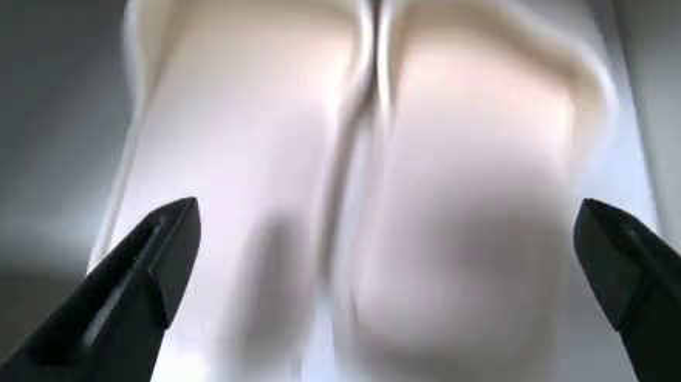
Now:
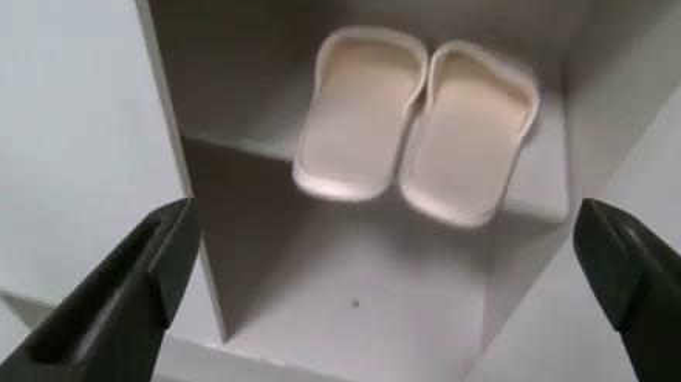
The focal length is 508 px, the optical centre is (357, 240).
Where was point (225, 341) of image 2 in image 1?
out of view
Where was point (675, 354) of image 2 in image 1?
on the gripper
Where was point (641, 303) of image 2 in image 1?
on the gripper
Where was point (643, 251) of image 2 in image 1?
on the gripper
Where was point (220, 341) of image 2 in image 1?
out of view
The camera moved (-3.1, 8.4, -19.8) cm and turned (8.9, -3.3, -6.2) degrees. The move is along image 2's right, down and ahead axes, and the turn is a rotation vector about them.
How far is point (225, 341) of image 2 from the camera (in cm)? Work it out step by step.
In image 1: out of view, so can't triangulate
Depth ≈ 50.2 cm
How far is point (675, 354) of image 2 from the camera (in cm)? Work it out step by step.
In image 1: it moves with the camera, so can't triangulate
Depth ≈ 8.9 cm
